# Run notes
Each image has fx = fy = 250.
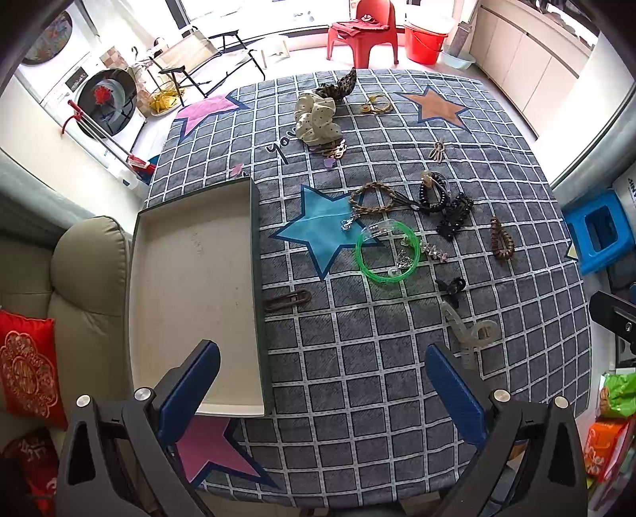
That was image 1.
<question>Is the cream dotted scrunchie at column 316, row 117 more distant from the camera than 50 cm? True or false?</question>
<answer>False</answer>
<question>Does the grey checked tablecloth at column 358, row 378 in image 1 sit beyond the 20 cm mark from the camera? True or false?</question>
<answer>True</answer>
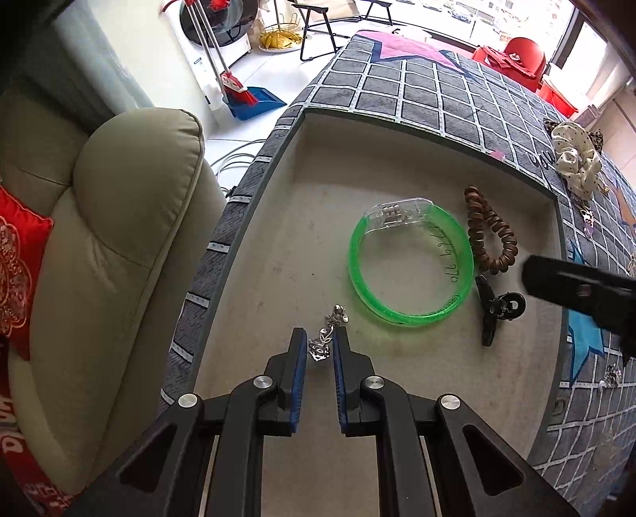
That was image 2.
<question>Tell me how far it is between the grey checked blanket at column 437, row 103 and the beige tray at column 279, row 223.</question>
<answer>21.4 cm</answer>
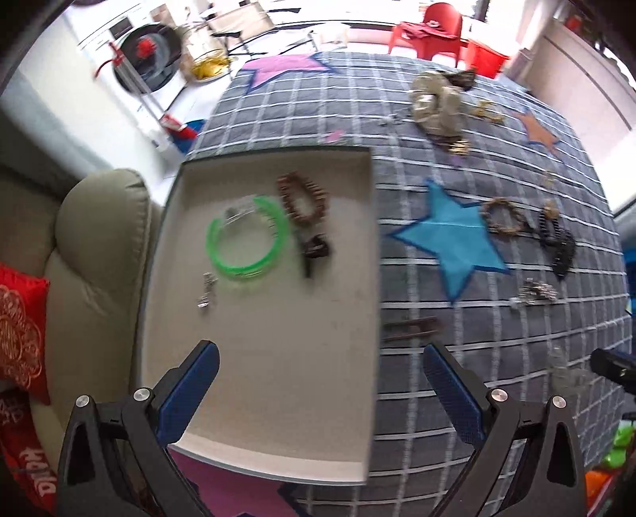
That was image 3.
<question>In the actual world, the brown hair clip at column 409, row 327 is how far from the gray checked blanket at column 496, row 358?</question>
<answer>10.0 cm</answer>
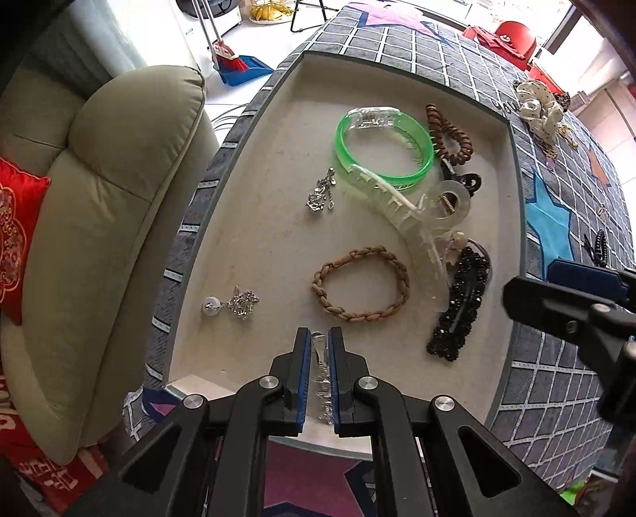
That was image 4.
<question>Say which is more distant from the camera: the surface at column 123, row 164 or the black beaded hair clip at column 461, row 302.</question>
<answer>The surface at column 123, row 164</answer>
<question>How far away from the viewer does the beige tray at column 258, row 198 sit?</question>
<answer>16.6 cm</answer>
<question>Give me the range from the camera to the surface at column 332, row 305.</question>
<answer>15.0 cm</answer>
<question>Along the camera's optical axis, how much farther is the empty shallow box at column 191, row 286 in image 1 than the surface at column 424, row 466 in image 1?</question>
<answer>8.8 cm</answer>
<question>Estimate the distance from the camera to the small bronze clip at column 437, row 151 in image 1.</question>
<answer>32.6 cm</answer>
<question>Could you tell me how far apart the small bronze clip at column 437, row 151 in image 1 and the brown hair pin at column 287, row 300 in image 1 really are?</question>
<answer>32.2 cm</answer>
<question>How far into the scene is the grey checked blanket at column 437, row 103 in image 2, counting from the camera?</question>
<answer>19.3 cm</answer>
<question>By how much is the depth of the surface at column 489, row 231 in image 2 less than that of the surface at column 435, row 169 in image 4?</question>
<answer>2.7 cm</answer>
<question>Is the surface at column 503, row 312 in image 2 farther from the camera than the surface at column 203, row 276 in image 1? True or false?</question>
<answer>False</answer>
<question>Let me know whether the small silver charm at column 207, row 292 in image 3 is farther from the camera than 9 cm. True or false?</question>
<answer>True</answer>
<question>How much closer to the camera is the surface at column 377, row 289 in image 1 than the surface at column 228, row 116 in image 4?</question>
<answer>55.7 cm</answer>
